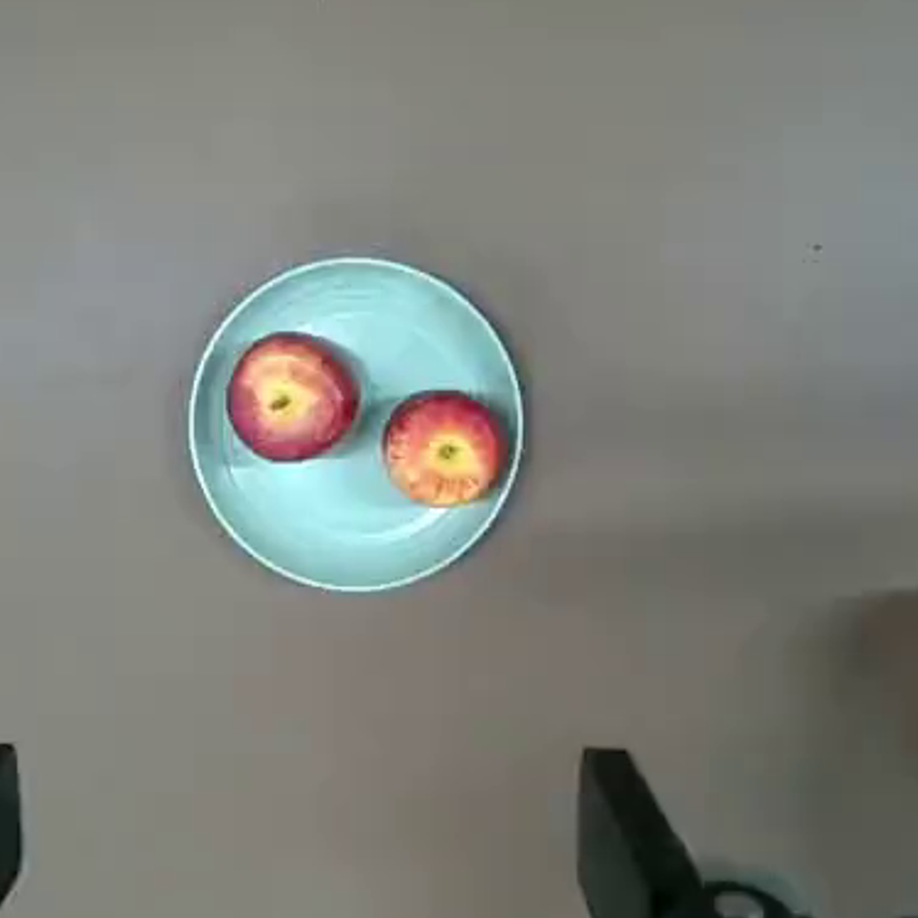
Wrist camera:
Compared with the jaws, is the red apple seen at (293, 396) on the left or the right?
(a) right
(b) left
b
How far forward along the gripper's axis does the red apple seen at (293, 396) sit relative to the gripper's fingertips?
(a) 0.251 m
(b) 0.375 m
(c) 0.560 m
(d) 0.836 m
b
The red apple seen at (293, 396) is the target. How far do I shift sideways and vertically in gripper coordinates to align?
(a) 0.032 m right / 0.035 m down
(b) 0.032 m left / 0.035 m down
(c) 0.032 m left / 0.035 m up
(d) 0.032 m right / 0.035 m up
c
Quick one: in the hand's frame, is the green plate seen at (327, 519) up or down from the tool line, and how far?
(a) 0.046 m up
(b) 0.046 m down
b
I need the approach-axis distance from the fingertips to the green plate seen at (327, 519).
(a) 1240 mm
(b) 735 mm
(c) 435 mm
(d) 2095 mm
c
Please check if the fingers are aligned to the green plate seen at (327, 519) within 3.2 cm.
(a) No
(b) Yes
a
